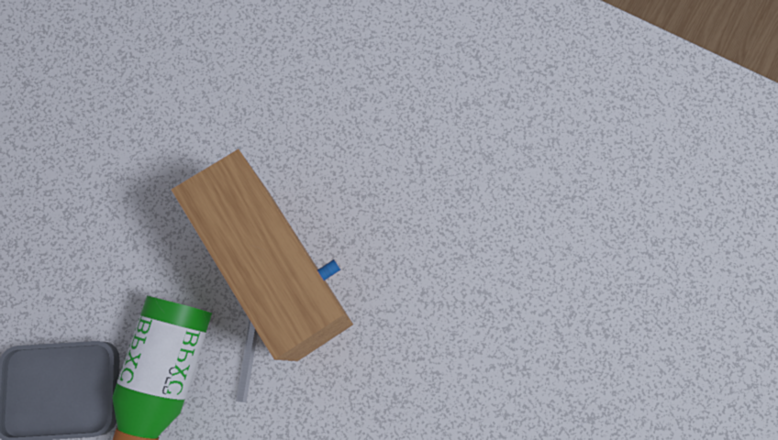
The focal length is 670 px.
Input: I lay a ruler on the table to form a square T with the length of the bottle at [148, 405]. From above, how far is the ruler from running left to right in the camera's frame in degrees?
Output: 16°
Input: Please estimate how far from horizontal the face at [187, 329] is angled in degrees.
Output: 44°
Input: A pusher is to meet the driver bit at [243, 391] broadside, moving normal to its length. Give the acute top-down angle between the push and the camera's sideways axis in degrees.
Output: 9°
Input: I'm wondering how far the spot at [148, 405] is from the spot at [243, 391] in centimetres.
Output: 6.9 cm
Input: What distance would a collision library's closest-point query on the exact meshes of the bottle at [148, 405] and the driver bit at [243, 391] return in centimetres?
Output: 2.8 cm
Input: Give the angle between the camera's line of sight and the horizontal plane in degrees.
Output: 77°
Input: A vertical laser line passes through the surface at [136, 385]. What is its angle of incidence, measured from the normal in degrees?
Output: 9°
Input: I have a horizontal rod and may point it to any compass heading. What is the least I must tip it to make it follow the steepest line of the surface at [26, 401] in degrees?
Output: 0°
